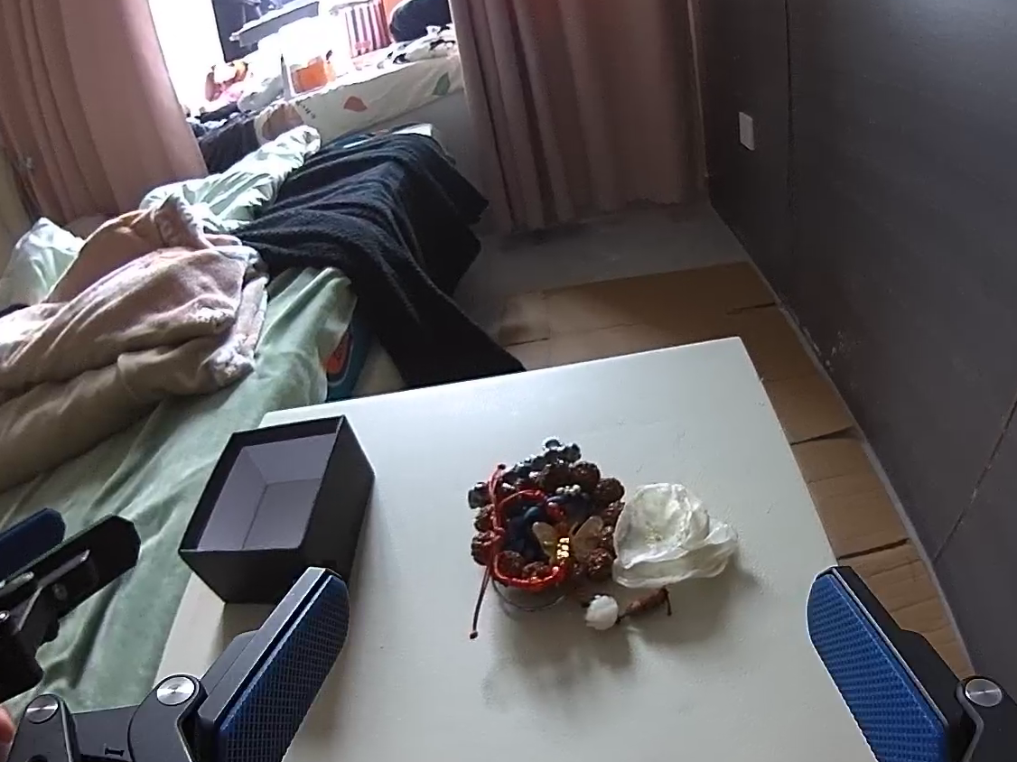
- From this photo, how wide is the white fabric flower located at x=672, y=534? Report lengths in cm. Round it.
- 7cm
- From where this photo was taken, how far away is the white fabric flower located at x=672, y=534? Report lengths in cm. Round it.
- 30cm
